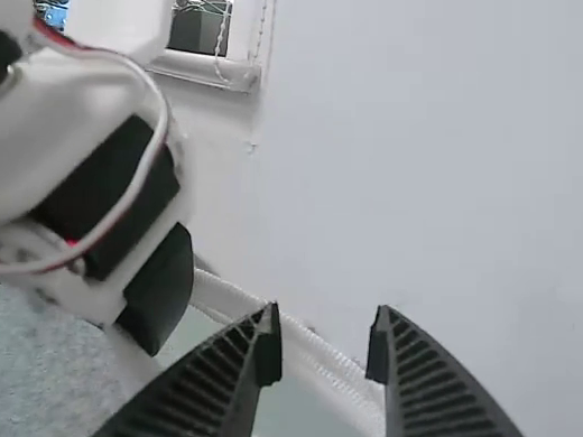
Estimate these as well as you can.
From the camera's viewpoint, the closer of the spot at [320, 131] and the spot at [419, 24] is the spot at [419, 24].
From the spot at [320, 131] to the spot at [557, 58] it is 24 cm.
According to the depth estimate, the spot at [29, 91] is 11 cm from the camera.
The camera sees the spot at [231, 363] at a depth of 10 cm.
